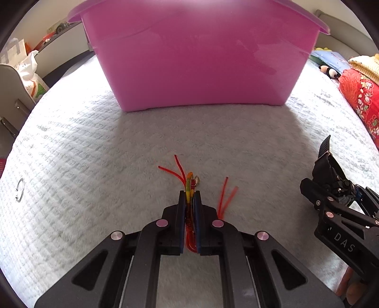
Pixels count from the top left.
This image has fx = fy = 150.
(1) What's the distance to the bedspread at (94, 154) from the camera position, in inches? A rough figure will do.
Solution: About 6 in.
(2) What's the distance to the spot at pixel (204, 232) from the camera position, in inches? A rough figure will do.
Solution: About 3 in.
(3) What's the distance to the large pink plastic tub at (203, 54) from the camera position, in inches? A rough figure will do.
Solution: About 5 in.
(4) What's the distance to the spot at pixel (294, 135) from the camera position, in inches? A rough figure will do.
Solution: About 7 in.
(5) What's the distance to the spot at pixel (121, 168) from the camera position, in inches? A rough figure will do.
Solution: About 6 in.
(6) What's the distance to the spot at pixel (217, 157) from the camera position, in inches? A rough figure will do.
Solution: About 6 in.
